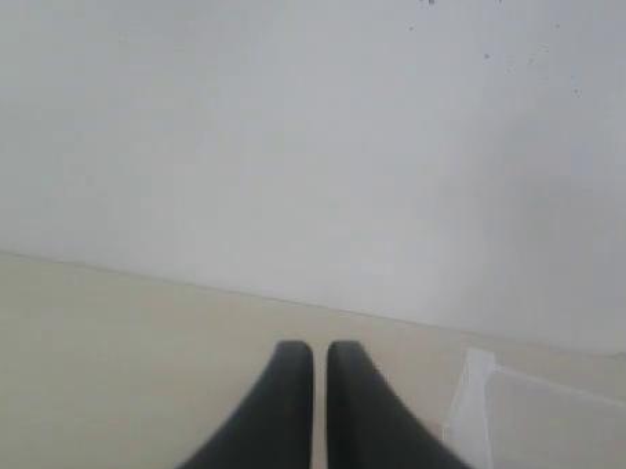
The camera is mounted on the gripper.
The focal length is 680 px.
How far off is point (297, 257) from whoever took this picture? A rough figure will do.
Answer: 24 inches
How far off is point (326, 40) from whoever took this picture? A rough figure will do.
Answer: 21 inches
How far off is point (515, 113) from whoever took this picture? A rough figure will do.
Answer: 21 inches
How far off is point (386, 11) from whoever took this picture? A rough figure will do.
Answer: 20 inches
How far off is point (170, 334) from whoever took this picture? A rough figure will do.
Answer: 23 inches
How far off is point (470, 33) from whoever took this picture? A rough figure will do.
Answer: 20 inches
